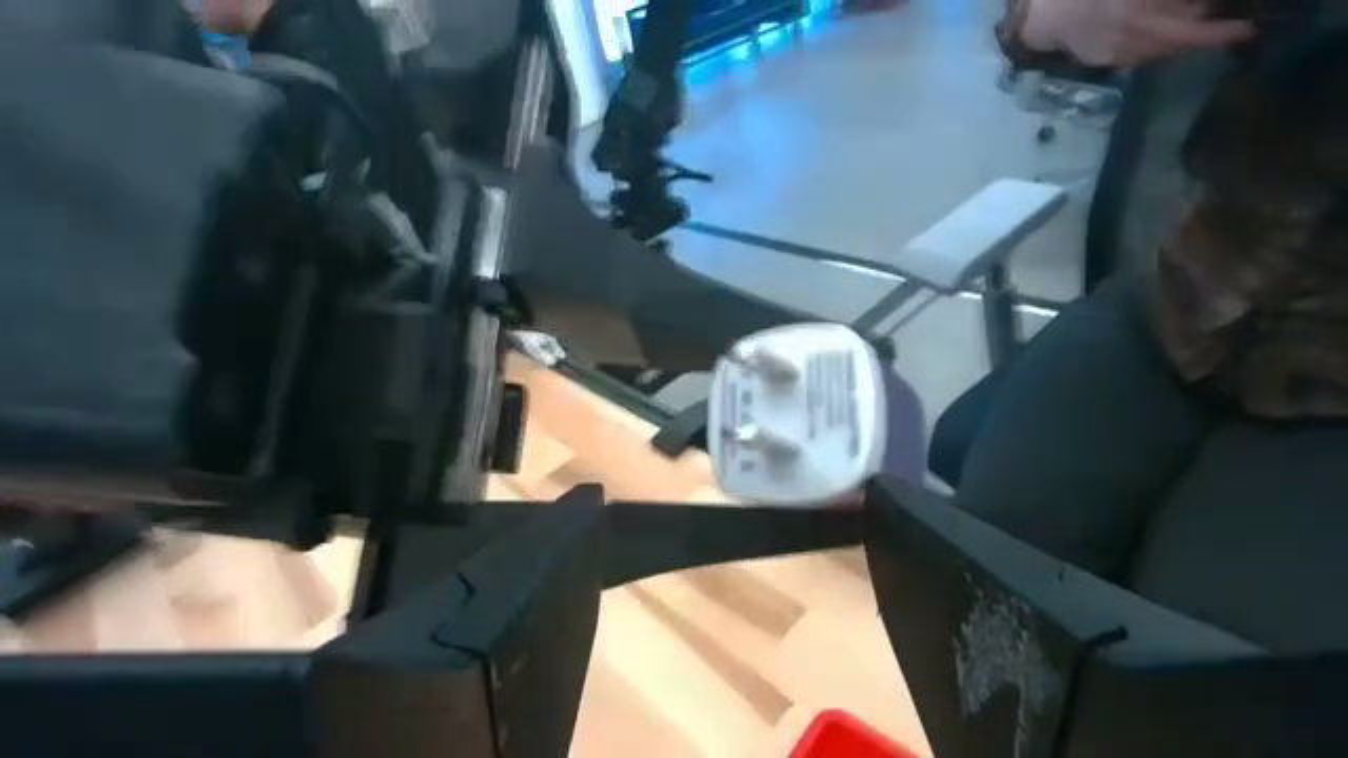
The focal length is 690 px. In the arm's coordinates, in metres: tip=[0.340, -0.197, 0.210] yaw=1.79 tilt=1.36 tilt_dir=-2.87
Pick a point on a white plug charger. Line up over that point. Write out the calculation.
White plug charger: pixel (797, 430)
Going straight down, the gripper lands at: (759, 567)
Error right in the image ≈ 0.012 m
Error up in the image ≈ 0.008 m
Image right, in the arm's axes = (cos(yaw), sin(yaw)) = (cos(1.79), sin(1.79)) = (-0.217, 0.976)
Image up, in the arm's axes = (-sin(yaw), cos(yaw)) = (-0.976, -0.217)
Move = error right · image right + error up · image up = 0.012 · (-0.217, 0.976) + 0.008 · (-0.976, -0.217) = (-0.010, 0.010) m
Goal = tip + move = (0.340, -0.197) + (-0.010, 0.010) = (0.330, -0.187) m
Distance to move = √((-0.010)² + 0.010²) = 0.014 m
Lined up before the move (within 0.02 m)? 0.014 < 0.02, so yes
